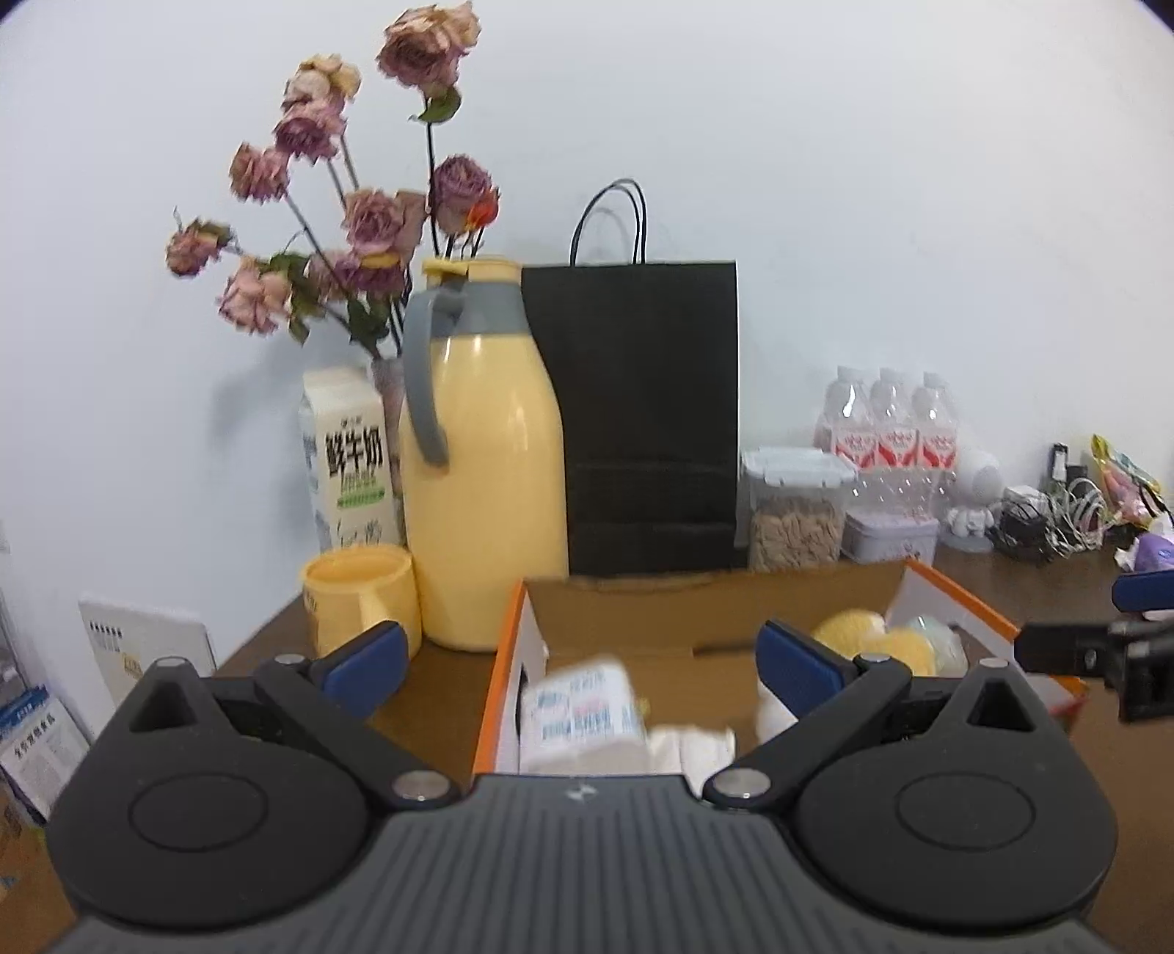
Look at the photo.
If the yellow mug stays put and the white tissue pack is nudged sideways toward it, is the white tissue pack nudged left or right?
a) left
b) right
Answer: a)
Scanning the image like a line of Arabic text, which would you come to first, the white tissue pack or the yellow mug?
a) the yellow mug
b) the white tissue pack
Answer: b)
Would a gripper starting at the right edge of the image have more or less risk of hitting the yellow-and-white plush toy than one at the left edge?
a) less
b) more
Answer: b)
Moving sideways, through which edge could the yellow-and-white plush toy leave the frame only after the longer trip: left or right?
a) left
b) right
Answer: a)
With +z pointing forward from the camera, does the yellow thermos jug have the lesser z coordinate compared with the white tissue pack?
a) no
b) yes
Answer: a)
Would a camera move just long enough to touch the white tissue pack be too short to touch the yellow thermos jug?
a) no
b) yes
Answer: b)
